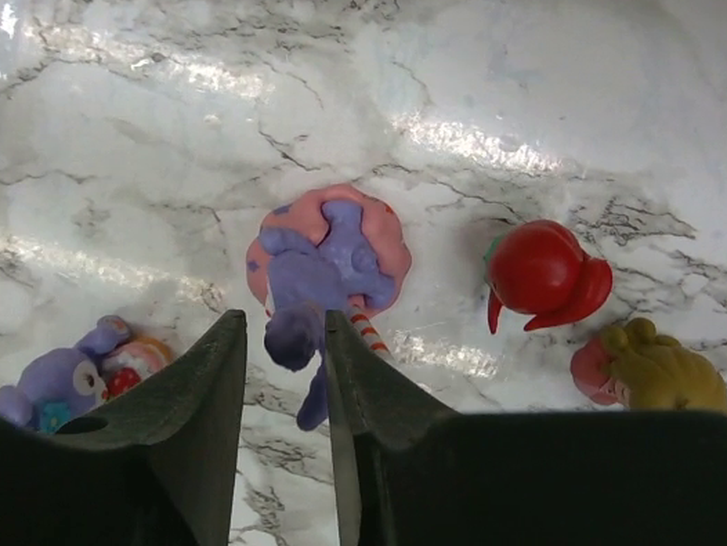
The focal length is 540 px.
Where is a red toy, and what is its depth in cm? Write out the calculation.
Position in the image: (543, 277)
Edges: (544, 219), (552, 326)
Size in pixels = √((552 - 544)² + (326 - 219)²) = 107 px
Actual size ≈ 3.7 cm
Depth = focal length × actual size / size in pixels = 540 × 3.7 / 107 = 18.7 cm
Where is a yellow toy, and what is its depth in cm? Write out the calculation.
Position in the image: (636, 366)
Edges: (573, 359), (713, 367)
Size in pixels = √((713 - 573)² + (367 - 359)²) = 140 px
Actual size ≈ 5.1 cm
Depth = focal length × actual size / size in pixels = 540 × 5.1 / 140 = 19.7 cm
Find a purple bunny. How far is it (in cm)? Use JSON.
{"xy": [61, 387], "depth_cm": 18.7}
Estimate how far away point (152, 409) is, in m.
0.083
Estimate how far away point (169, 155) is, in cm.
22.5
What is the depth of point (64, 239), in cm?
23.2
